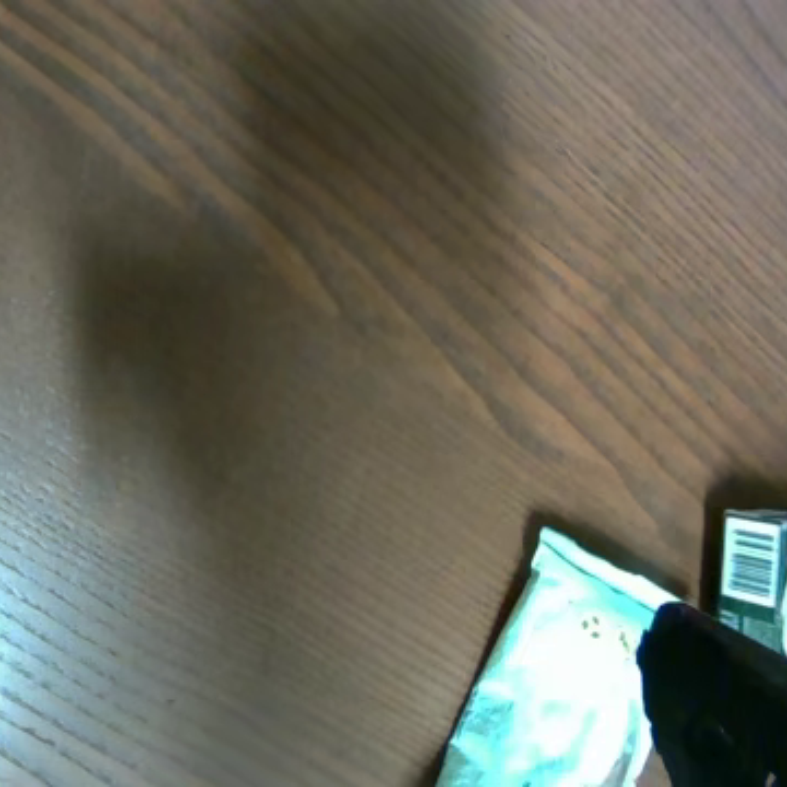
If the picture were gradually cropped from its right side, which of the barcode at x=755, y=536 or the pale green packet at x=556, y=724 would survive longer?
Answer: the pale green packet
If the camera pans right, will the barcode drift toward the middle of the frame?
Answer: yes
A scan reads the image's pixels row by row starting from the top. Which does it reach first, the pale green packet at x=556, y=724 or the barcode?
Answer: the barcode
